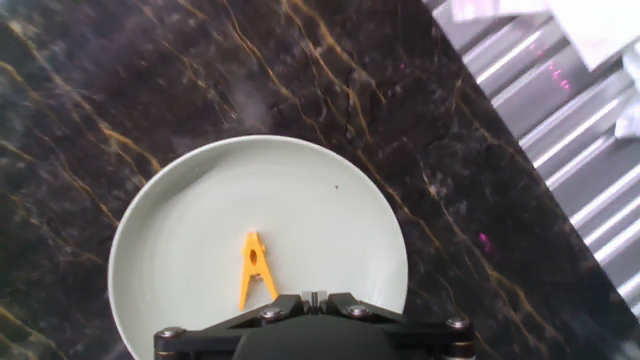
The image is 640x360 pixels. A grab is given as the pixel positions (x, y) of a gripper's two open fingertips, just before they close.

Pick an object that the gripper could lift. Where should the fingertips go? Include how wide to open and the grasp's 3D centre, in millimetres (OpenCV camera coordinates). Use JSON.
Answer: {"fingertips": [[232, 244], [277, 278]], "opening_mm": 42, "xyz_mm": [-50, 62, 332]}

